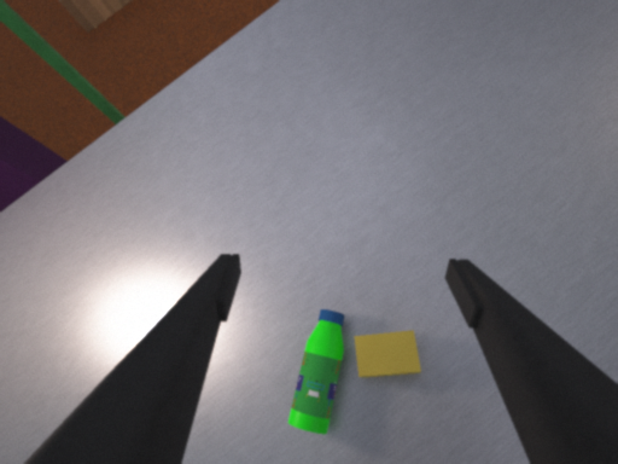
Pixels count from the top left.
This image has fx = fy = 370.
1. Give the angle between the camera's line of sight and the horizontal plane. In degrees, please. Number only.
63
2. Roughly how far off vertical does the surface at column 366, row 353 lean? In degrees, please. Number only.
90
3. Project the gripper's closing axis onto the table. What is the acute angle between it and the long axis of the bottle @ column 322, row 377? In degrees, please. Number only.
77
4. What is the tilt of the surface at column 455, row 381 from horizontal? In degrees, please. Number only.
0
